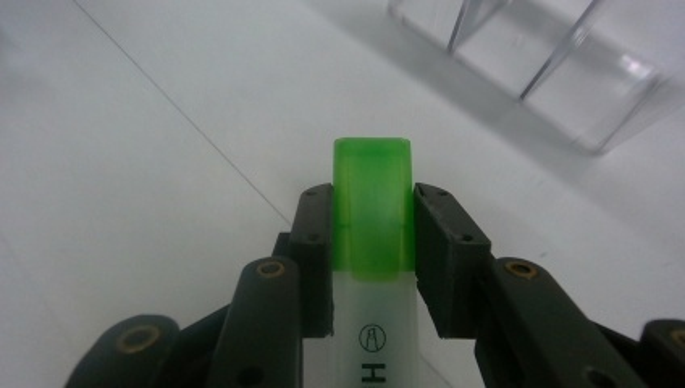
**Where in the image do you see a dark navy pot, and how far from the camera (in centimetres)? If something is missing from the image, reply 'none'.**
none

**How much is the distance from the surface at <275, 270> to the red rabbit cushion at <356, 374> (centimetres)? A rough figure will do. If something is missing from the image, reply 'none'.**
none

**how far away is the green-capped highlighter from the camera in this shot
(in centimetres) A rough figure will do. If something is missing from the image, reply 'none'.**
9cm

